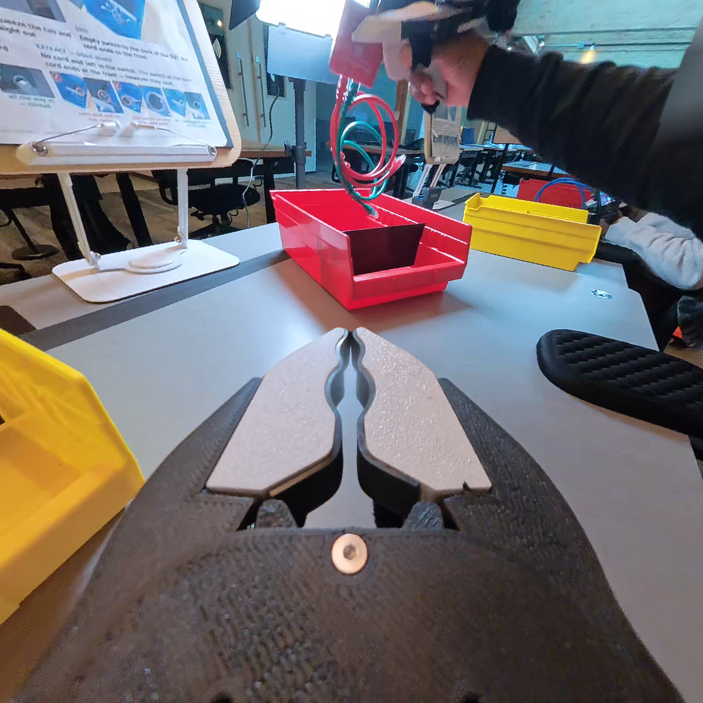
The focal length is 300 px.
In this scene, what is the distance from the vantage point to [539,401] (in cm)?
29.8

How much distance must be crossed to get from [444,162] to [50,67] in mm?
1113

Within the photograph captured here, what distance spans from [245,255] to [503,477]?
0.572 meters

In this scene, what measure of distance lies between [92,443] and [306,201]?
1.704 feet

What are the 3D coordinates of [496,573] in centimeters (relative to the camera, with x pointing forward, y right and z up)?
(4.8, 2.3, -3.6)

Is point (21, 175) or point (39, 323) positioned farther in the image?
point (21, 175)

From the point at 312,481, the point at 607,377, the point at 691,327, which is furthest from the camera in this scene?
the point at 691,327

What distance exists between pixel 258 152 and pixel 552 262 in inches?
70.86

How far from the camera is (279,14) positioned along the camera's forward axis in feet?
1.877

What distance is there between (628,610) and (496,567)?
21.1 cm

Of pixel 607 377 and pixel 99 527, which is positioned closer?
pixel 99 527

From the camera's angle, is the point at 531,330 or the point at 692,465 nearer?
the point at 692,465

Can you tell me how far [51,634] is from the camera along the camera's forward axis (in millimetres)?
142

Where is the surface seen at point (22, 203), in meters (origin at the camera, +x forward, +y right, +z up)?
(1.132, -1.253, 0.566)

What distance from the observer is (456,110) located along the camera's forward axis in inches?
43.38

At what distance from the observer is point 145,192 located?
11.855 feet

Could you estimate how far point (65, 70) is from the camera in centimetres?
31.4

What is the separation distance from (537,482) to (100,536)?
0.235 metres

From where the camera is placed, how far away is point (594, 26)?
14.044 feet

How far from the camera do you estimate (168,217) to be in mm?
2952

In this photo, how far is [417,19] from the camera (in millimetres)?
307

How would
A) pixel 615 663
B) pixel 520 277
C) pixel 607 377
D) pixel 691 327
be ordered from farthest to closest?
pixel 691 327 → pixel 520 277 → pixel 607 377 → pixel 615 663

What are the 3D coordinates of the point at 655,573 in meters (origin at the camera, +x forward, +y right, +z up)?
(0.183, 0.189, -0.138)
